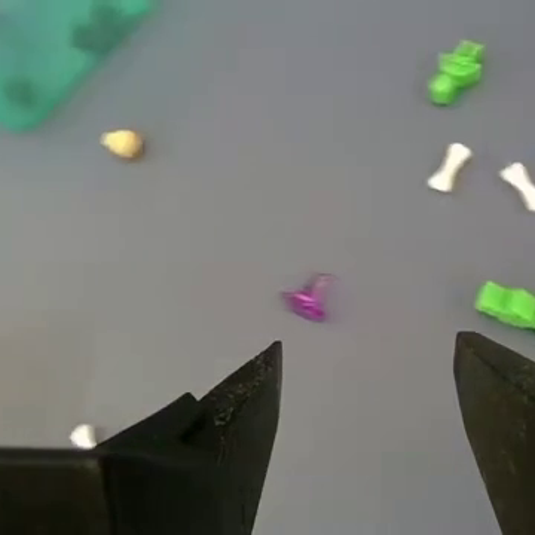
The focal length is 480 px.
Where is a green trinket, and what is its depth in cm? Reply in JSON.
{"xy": [523, 309], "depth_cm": 18.4}
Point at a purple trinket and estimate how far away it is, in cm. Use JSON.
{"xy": [308, 297], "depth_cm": 22.3}
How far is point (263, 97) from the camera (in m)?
0.281
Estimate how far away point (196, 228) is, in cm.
26.1
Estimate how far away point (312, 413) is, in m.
0.207
